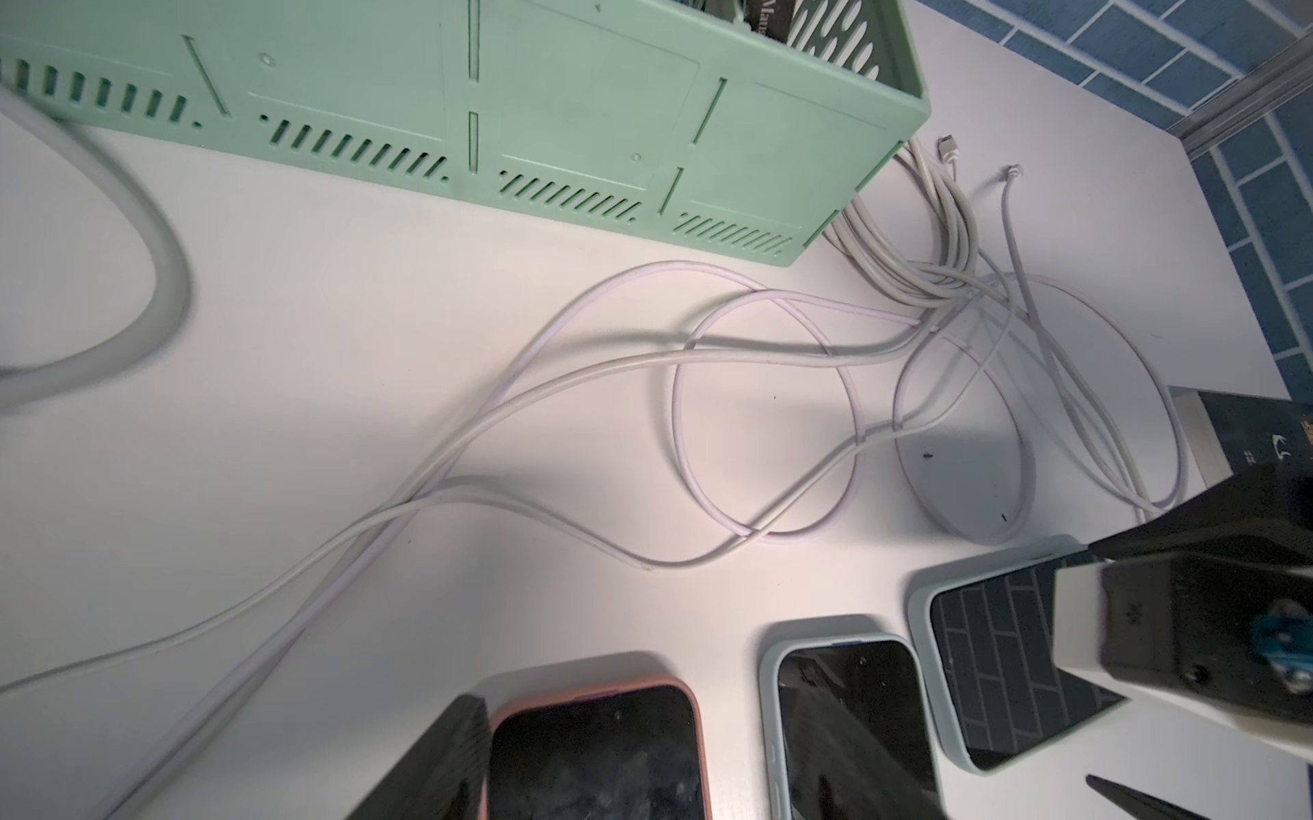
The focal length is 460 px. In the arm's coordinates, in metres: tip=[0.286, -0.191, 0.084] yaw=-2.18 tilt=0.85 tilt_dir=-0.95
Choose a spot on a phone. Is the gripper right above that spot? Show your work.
Phone: at (850, 758)
Going straight down, the gripper lands at: (568, 658)
Error right in the image: about 0.021 m
Error up in the image: about -0.004 m
Image right, in the arm's axes = (cos(yaw), sin(yaw)) = (cos(-2.18), sin(-2.18)) = (-0.572, -0.820)
Image up, in the arm's axes = (-sin(yaw), cos(yaw)) = (0.820, -0.572)
Move = error right * image right + error up * image up = 0.021 * (-0.572, -0.820) + (-0.004) * (0.820, -0.572) = (-0.015, -0.015) m
Target = tip + move = (0.286, -0.191) + (-0.015, -0.015) = (0.271, -0.206) m
Distance to move = sqrt((-0.015)^2 + (-0.015)^2) = 0.021 m
Lined up (within 0.02 m)? 0.021 >= 0.02, so no
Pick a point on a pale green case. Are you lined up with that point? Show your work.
Pale green case: at (636, 117)
Going straight down, the gripper lands at: (568, 658)
Error right in the image: about 0.004 m
Error up in the image: about 0.172 m
Image right, in the arm's axes = (cos(yaw), sin(yaw)) = (cos(-2.18), sin(-2.18)) = (-0.572, -0.820)
Image up, in the arm's axes = (-sin(yaw), cos(yaw)) = (0.820, -0.572)
Move = error right * image right + error up * image up = 0.004 * (-0.572, -0.820) + 0.172 * (0.820, -0.572) = (0.139, -0.102) m
Target = tip + move = (0.286, -0.191) + (0.139, -0.102) = (0.425, -0.293) m
Distance to move = sqrt(0.139^2 + (-0.102)^2) = 0.172 m
Lined up (within 0.02 m)? 0.172 >= 0.02, so no
